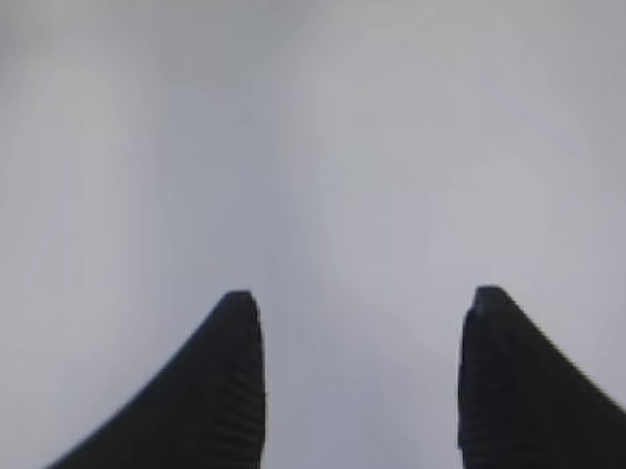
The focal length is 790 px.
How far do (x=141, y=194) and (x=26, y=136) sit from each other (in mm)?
42

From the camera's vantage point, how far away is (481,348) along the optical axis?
10.4 centimetres

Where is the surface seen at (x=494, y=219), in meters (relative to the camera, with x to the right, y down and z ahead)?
(0.060, -0.005, 0.259)

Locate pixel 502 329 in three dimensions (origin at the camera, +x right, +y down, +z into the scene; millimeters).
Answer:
(24, 12, 103)

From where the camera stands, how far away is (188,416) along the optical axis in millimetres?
87

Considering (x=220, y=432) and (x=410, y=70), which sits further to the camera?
(x=410, y=70)

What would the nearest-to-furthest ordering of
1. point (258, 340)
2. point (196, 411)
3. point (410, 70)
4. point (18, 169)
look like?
point (196, 411) → point (258, 340) → point (410, 70) → point (18, 169)

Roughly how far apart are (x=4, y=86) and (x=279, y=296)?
0.376 ft

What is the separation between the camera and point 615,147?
24.6 centimetres

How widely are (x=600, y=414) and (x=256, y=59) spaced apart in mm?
190

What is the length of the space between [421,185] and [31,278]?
14.0 cm

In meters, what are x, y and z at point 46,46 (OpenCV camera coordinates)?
(-0.086, -0.061, 0.259)

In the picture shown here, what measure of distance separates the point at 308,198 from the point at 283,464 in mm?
101

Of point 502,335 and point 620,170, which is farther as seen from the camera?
point 620,170

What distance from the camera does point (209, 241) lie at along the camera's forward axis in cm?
27.5

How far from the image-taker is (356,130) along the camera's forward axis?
255 millimetres

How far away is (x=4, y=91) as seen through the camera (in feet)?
0.87

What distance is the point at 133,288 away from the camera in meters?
0.28

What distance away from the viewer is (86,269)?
284mm

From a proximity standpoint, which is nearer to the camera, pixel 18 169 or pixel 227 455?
pixel 227 455

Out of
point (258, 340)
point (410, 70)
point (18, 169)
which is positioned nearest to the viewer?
point (258, 340)

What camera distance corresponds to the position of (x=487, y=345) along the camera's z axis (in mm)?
100

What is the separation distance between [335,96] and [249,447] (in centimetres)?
16.0
